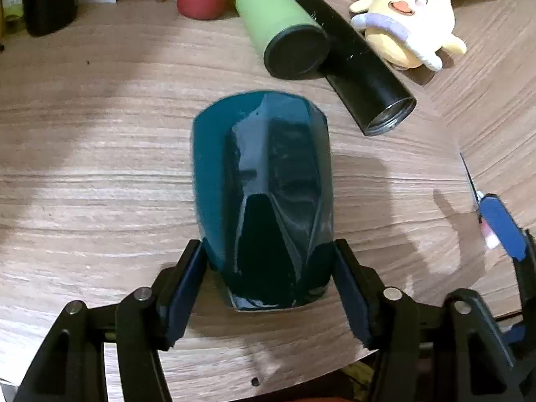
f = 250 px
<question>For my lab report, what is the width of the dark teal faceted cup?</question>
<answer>In reality, the dark teal faceted cup is 59 millimetres wide.</answer>
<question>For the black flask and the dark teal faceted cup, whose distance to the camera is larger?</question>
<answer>Seen from the camera, of the black flask and the dark teal faceted cup the further one is the black flask.</answer>
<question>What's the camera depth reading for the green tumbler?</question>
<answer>The distance between the lens and the green tumbler is 184 millimetres.</answer>
